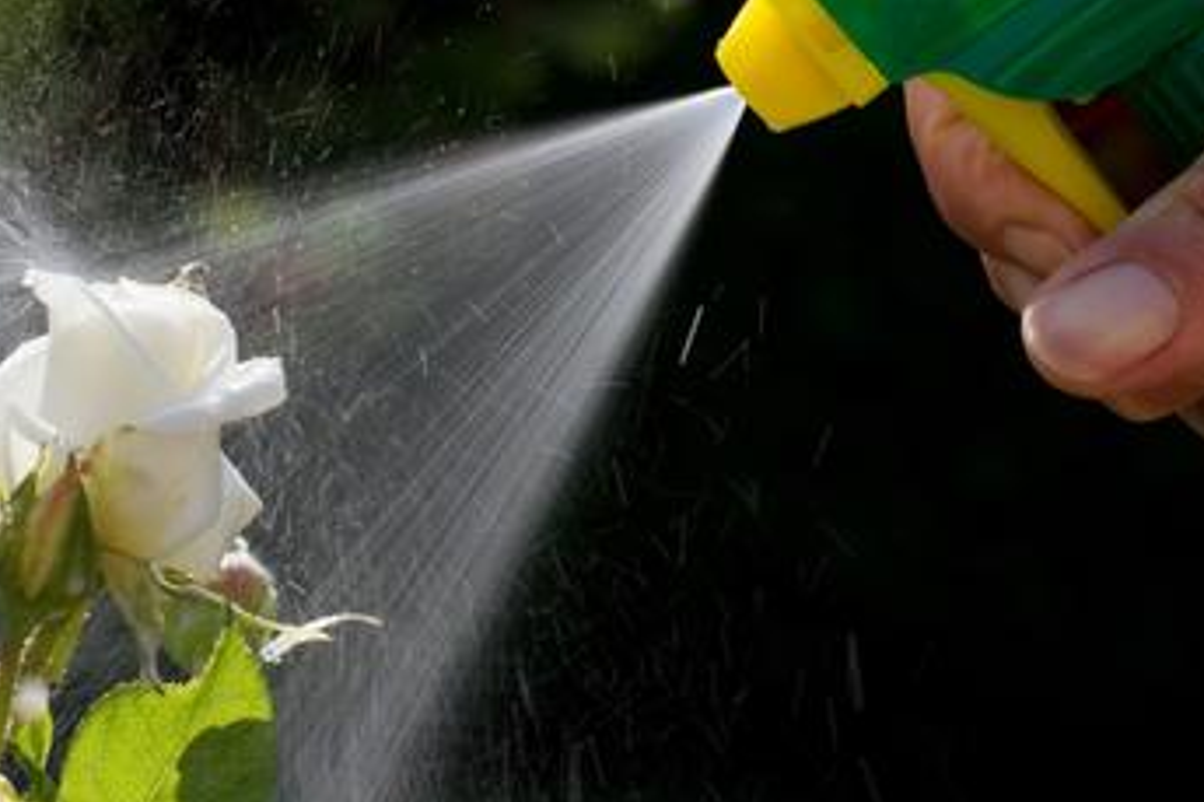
The estimated depth of the white rose at (124,415) from the camera is 72.5 cm.
